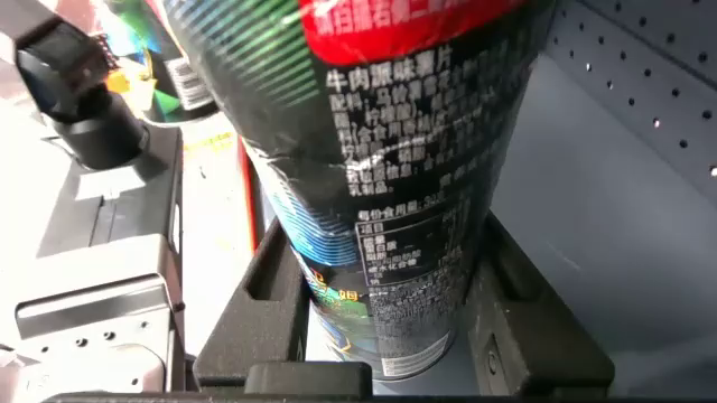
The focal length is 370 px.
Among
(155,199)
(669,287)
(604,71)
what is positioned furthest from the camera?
(155,199)

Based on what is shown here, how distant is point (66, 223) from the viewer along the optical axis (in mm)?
414

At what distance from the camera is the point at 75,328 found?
1.197 feet

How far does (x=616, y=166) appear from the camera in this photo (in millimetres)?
267

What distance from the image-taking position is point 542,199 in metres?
0.256

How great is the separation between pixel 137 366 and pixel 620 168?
43.2 centimetres

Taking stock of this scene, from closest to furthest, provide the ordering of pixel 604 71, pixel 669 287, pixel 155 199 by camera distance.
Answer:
pixel 669 287, pixel 604 71, pixel 155 199

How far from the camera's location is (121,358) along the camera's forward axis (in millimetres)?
336

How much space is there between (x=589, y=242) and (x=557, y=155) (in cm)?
7.7

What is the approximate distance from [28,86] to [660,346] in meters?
0.549

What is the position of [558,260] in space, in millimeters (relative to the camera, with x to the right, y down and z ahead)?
(126, 37, 228)

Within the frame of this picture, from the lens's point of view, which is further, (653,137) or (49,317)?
(49,317)

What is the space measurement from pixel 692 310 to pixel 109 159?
552 millimetres

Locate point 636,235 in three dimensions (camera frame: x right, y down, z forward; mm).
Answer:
(180, 22, 233)

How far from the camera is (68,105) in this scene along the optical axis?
384 millimetres

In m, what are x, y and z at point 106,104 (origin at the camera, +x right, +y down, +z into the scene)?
(-0.282, -0.110, 0.415)

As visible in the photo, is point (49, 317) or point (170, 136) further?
point (170, 136)

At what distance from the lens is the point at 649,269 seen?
219 millimetres

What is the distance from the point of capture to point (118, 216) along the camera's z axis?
0.418 metres

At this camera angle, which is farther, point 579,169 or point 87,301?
point 87,301

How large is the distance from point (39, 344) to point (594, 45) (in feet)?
1.883

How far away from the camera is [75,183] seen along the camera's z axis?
0.447m

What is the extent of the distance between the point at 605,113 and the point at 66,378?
20.39 inches
